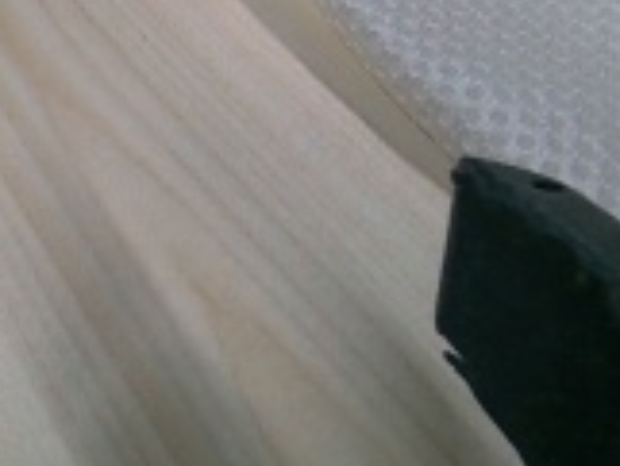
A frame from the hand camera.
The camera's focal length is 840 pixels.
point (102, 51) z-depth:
0.15m
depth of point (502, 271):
0.09m
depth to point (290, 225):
0.14m
